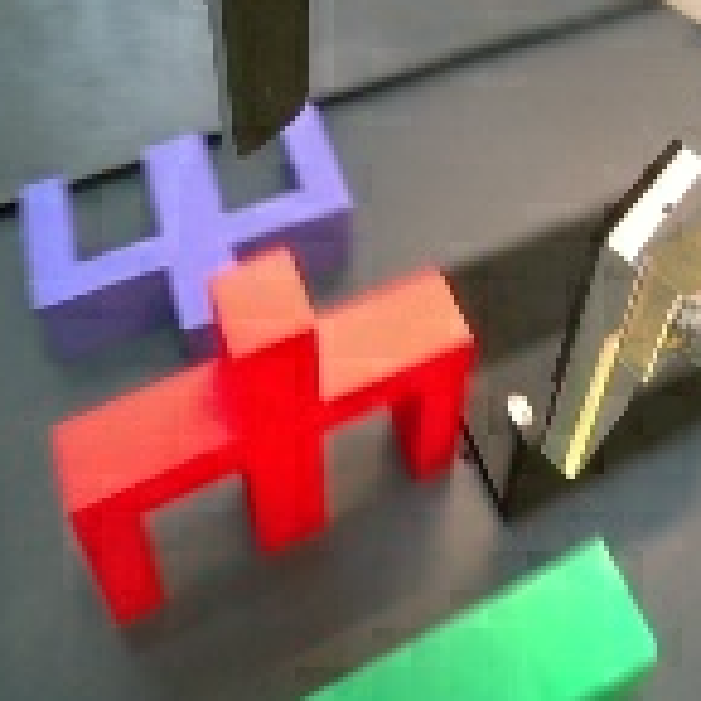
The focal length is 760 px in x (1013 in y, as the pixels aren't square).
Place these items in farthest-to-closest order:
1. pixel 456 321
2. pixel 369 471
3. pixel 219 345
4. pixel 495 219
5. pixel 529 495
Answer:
pixel 495 219 > pixel 369 471 > pixel 529 495 > pixel 456 321 > pixel 219 345

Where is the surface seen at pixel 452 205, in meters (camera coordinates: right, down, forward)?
(0.057, -0.060, 0.426)

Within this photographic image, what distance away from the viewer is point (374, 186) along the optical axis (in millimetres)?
434

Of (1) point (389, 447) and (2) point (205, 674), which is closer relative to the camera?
(2) point (205, 674)

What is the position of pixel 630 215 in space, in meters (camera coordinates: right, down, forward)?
(0.042, -0.015, 0.113)

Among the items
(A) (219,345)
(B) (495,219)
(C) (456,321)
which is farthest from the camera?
(B) (495,219)

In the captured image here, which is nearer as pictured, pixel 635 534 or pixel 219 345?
pixel 219 345

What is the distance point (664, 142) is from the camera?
1.478ft

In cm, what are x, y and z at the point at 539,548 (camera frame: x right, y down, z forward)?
(8.1, 6.4, 32.2)

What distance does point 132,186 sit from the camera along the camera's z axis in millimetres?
433

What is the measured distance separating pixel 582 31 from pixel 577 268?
192mm

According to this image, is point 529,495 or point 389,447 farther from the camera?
point 389,447

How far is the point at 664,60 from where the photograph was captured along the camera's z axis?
0.491 m

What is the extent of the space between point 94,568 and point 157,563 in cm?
4.5

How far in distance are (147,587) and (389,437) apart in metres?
0.118

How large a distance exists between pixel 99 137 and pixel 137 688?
9.41 inches

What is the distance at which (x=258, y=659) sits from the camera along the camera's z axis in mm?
299

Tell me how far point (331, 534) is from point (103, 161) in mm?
217

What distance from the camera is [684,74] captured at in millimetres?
483

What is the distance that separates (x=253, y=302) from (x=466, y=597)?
0.132 meters

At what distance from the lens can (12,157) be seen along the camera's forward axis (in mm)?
418

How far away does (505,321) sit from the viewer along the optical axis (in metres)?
0.361

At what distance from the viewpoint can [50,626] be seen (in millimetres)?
306
